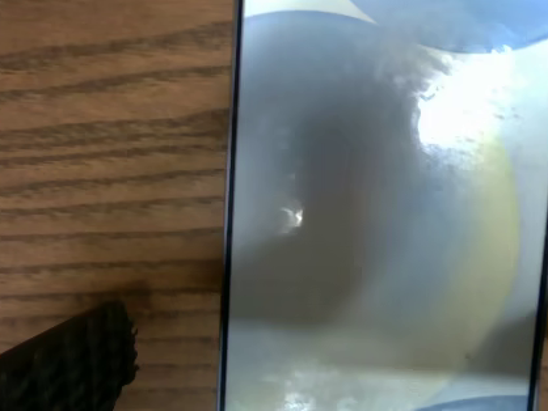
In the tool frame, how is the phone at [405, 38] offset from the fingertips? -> Right 1.7 centimetres, up 5.7 centimetres and forward 3.4 centimetres
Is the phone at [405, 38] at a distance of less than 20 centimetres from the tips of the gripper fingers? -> Yes
